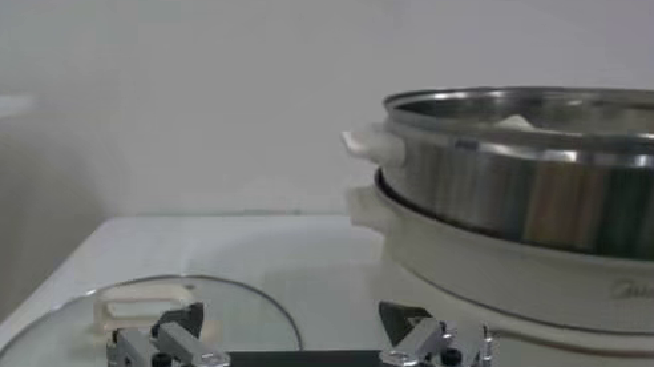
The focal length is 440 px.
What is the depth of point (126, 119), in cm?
69.5
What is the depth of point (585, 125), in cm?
46.2
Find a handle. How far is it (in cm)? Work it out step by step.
Pixel: (374, 144)
Opposite edges: (344, 144), (404, 144)
Size in the image = 404 - 344 = 60 px
Real size ~ 4.8 cm
Depth = focal length * real size / size in the image = 440 * 4.8 / 60 = 35.2 cm
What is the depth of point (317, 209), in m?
0.739
